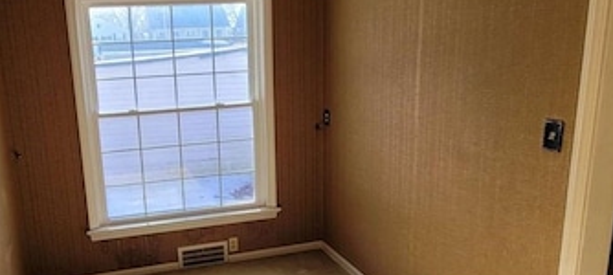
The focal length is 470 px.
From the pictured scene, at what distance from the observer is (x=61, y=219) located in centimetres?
287

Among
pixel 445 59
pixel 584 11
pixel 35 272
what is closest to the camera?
pixel 584 11

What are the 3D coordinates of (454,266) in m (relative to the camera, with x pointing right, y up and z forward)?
(0.68, -0.63, 2.48)

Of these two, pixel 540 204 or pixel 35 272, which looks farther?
pixel 35 272

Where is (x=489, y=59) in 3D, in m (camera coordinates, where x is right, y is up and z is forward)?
(0.72, 0.32, 2.18)

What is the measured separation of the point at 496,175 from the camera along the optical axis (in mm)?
2206

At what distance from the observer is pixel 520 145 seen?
208cm

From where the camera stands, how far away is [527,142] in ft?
6.74

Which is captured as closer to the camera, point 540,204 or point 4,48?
point 540,204

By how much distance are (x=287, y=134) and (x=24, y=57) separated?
1.84m

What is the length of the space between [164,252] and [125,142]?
850mm

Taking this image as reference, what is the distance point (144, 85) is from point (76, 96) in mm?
448

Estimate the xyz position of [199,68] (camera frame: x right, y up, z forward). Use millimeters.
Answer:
(-746, 470, 3127)

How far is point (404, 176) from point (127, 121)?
175cm

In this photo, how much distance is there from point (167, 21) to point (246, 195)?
1.38 meters

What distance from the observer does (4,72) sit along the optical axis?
2541mm

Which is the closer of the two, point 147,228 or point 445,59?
point 445,59

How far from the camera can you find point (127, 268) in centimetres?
312

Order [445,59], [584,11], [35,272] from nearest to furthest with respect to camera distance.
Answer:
1. [584,11]
2. [445,59]
3. [35,272]

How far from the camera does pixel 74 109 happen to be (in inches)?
109

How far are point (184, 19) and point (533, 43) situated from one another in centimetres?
196

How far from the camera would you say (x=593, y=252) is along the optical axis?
6.29 feet

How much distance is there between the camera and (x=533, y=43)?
1.99 m
